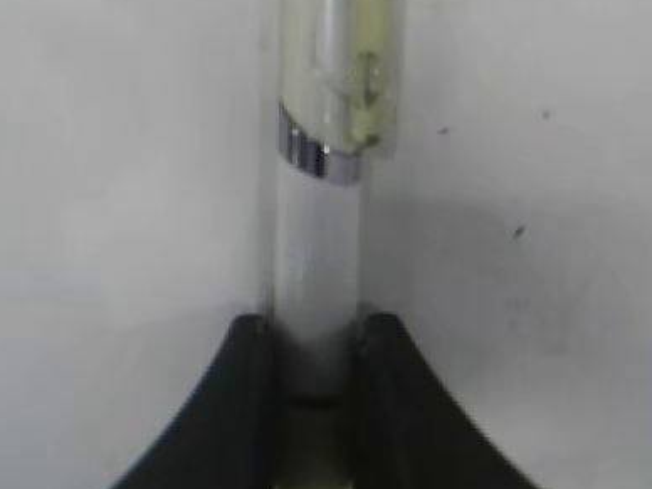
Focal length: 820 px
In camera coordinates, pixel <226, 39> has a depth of 10.7 cm.
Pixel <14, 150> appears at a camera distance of 11.1 cm.
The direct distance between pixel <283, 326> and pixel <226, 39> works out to 3.9 cm.
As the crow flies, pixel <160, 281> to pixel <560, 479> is 6.4 cm.
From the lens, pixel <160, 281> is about 11.6 cm away.
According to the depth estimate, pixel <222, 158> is 11.1 cm from the camera.
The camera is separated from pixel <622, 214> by 11.3 cm.
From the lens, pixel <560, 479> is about 12.4 cm away.
